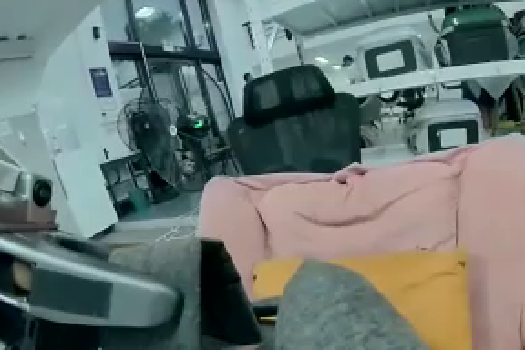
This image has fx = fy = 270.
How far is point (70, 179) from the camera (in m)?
2.642
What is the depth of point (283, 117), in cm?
106.2
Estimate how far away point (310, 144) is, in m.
1.064
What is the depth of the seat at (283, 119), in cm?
107.4
